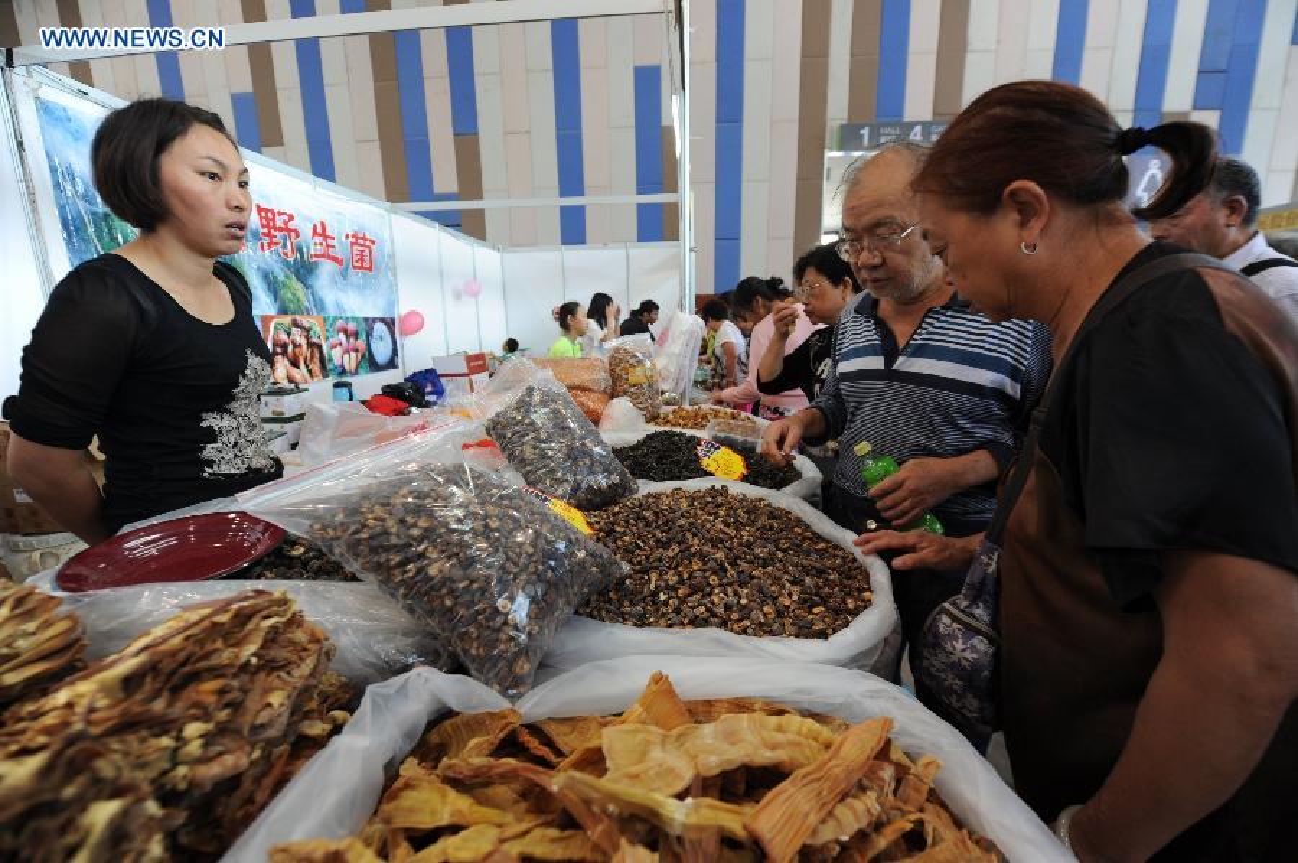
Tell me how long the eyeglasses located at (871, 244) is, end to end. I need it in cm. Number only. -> 14.2
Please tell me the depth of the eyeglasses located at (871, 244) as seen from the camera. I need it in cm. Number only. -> 116.3
